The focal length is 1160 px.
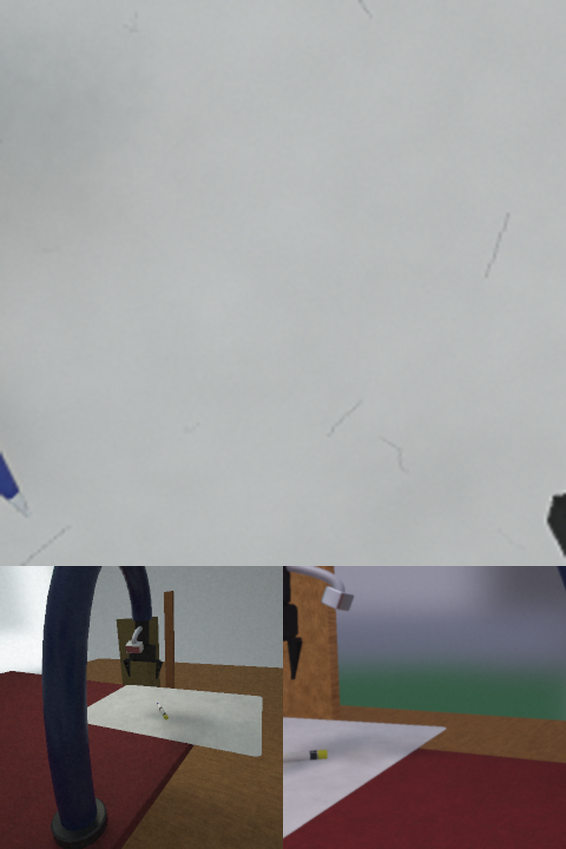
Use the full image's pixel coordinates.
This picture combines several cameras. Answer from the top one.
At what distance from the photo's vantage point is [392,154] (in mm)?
256

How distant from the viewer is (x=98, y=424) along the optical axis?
0.894 feet

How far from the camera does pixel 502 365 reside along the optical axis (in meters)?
0.291

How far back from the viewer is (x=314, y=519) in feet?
0.986

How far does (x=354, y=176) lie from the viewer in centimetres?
25.7
